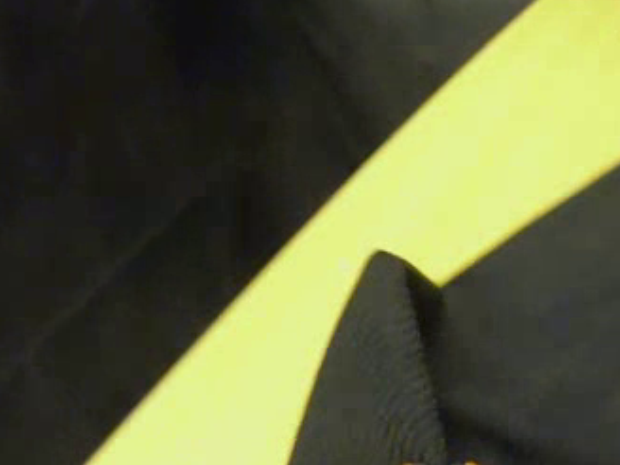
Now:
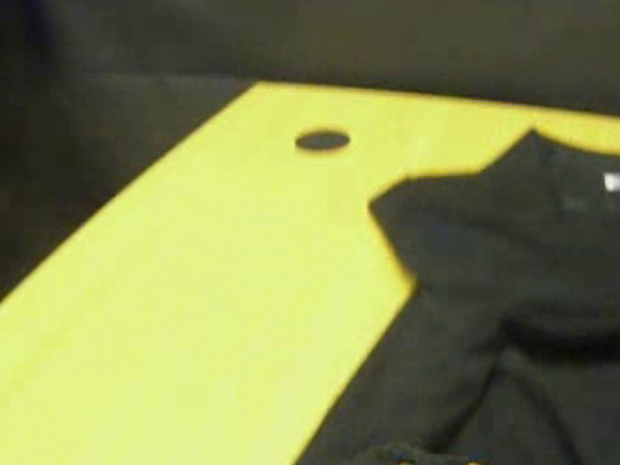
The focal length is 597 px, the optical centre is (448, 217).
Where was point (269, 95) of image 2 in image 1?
[566, 1]
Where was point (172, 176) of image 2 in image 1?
[516, 67]
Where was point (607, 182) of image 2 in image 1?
out of view
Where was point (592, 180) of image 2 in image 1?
out of view
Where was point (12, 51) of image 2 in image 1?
out of view
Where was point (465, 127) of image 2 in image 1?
out of view
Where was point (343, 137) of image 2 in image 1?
out of view
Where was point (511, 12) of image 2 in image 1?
out of view
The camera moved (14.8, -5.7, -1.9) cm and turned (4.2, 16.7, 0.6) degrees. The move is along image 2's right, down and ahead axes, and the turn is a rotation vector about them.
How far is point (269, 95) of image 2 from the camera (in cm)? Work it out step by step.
Match in image 1: (566, 1)
Lens distortion: too large to triangulate
Estimated depth: about 61.9 cm
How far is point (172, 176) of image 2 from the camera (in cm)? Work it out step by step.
Match in image 1: (516, 67)
Lens distortion: too large to triangulate
Estimated depth: about 45.2 cm
